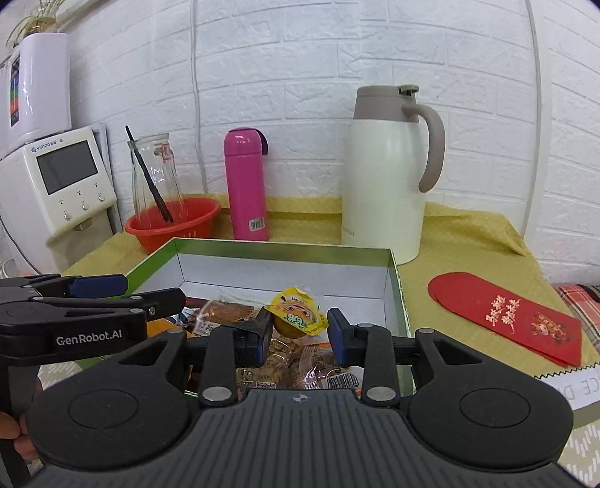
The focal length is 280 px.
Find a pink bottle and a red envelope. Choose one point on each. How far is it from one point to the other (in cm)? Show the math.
Pink bottle: pixel (244, 144), depth ≈ 41.9 cm
Red envelope: pixel (534, 326), depth ≈ 24.0 cm
Gap across the image ≈ 45.3 cm
Depth gap = 41.9 - 24.0 = 17.9 cm
Total distance = √(gap across the image² + depth gap²) = √(45.3² + 17.9²) = 48.7 cm
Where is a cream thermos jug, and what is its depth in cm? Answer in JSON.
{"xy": [388, 176], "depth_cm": 35.7}
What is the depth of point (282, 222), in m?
0.537
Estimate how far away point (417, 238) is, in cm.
40.4
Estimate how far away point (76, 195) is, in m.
0.479
